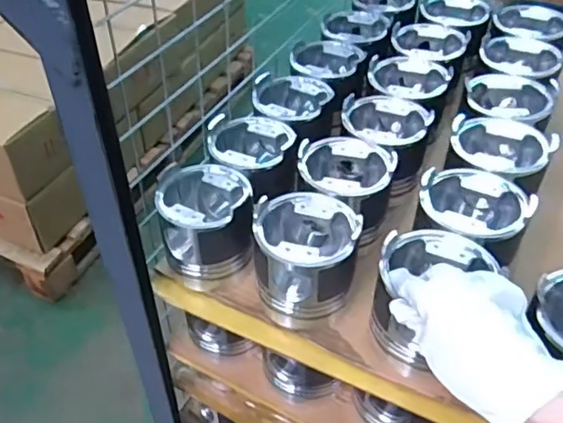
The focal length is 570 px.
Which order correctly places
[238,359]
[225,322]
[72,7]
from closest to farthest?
[72,7] < [225,322] < [238,359]

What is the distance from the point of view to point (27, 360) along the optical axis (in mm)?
1295

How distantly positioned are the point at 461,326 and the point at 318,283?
0.476 ft

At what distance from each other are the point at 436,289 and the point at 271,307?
0.187 m

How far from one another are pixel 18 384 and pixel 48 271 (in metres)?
0.271

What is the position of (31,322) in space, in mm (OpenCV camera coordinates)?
(-620, 276, 1357)

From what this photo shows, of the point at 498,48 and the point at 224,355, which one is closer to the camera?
the point at 224,355

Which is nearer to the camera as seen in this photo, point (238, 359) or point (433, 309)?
point (433, 309)

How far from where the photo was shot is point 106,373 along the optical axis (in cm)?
125.9

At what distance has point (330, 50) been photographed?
80.7 cm

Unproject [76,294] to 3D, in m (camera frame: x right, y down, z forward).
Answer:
(-0.516, 0.211, 1.394)

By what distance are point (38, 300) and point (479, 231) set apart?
3.853 ft

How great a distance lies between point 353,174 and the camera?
68.6 cm

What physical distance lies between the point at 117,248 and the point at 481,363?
33.4cm

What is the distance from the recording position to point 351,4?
3.050 feet

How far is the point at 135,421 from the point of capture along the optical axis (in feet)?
3.853

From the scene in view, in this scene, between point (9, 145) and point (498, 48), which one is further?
point (9, 145)

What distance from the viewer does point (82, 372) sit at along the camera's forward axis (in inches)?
49.92

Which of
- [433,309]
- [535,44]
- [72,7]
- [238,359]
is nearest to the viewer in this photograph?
[72,7]

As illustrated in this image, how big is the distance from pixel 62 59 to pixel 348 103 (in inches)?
14.19

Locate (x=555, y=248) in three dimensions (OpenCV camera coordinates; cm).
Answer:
(32.3, 4.5, 73.3)

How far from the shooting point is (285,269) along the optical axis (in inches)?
21.60

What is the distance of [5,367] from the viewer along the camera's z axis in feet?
4.188
